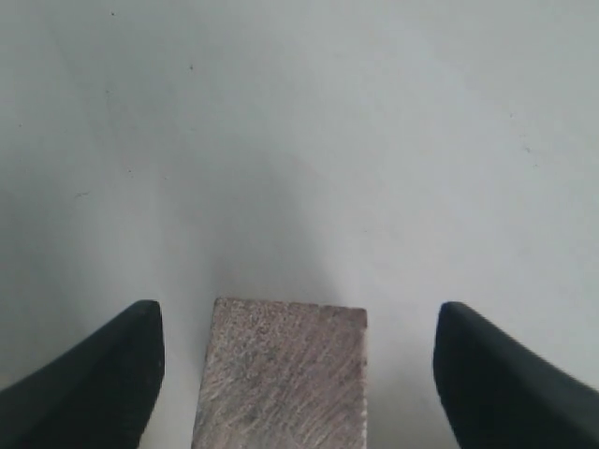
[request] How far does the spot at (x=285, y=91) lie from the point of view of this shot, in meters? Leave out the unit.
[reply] 0.240
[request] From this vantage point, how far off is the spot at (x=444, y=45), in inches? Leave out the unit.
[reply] 9.6
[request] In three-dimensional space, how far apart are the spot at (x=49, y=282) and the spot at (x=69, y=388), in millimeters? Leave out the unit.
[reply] 148
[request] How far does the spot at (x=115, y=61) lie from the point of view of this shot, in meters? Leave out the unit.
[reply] 0.258
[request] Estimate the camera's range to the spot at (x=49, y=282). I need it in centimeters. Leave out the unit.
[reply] 20.6
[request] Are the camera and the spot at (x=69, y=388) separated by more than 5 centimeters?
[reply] yes
